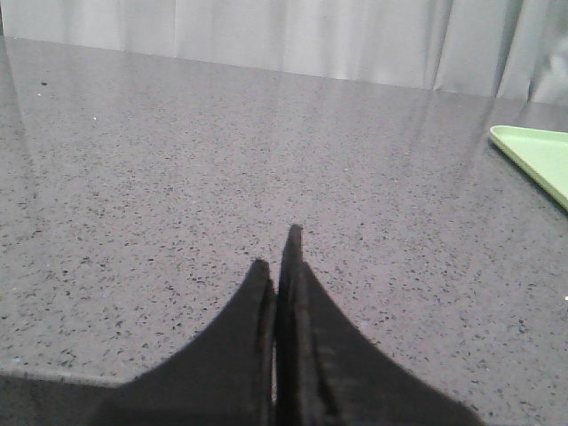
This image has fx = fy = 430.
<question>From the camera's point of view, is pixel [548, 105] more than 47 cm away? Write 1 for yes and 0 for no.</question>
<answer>1</answer>
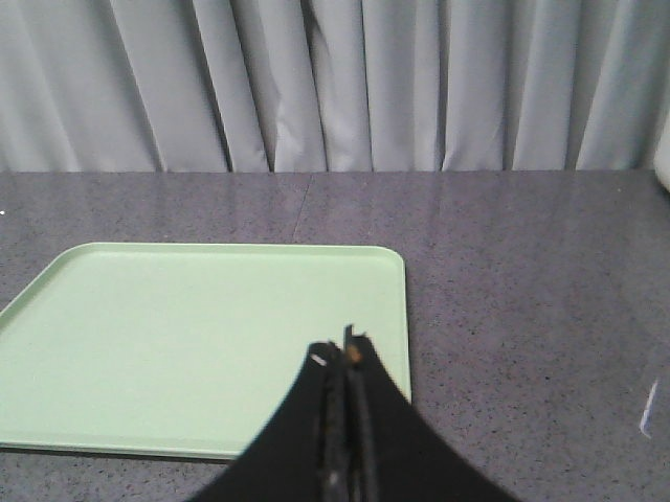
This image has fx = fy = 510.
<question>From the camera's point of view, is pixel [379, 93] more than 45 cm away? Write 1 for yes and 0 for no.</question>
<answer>1</answer>
